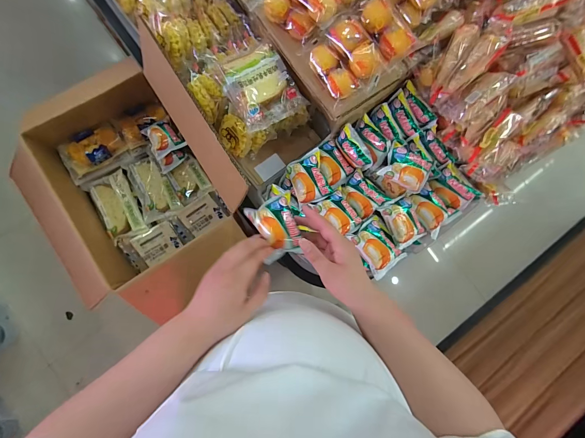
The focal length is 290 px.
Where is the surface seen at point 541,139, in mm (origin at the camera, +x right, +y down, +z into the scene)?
(501, -160, 592)

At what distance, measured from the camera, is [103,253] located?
68.4 centimetres

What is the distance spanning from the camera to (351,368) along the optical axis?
351mm

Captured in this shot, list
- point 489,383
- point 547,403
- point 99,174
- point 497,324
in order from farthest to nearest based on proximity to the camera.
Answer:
point 497,324
point 489,383
point 547,403
point 99,174

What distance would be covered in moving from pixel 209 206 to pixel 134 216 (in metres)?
0.194

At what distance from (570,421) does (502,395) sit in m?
0.164

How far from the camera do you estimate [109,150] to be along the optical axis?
0.728 metres

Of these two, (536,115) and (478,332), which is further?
(478,332)

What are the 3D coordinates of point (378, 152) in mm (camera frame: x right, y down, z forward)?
(167, -131, 573)

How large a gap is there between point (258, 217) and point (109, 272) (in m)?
0.439

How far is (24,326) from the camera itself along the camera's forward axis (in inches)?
53.15

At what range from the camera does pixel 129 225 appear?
0.752 meters

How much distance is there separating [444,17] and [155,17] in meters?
0.565

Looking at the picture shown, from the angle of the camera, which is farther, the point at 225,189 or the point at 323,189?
the point at 225,189

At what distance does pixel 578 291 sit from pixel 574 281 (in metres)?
0.067

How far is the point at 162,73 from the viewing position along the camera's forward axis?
2.156ft

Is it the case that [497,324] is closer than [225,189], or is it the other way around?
[225,189]

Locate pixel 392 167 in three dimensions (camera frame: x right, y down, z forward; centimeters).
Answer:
(19.1, -9.8, 56.1)

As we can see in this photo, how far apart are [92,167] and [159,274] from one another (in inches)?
13.11

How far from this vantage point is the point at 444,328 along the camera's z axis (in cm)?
170.1

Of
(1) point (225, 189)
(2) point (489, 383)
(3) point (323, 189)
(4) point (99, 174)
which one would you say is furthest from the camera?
(2) point (489, 383)

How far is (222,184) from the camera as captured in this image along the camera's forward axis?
2.159 ft

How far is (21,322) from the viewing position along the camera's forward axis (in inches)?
53.21
